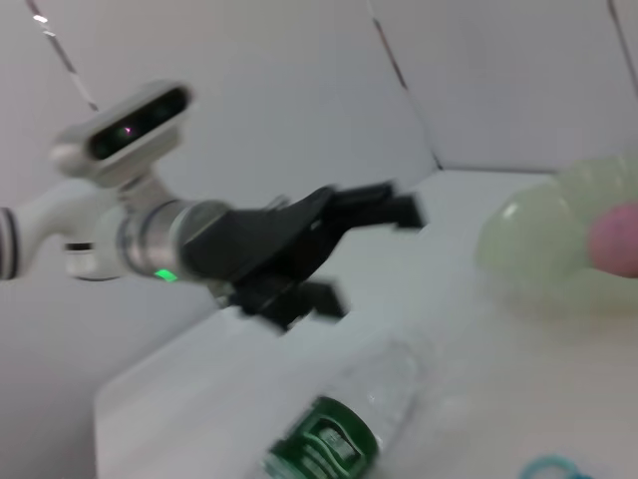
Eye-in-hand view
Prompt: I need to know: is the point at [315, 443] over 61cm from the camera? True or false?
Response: false

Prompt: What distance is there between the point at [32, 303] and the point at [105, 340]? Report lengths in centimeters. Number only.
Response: 10.5

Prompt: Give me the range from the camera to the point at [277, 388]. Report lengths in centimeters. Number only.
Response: 57.7

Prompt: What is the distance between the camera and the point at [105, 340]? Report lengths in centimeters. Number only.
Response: 83.4

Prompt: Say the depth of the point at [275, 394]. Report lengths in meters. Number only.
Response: 0.569

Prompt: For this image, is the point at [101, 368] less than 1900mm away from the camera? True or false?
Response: true

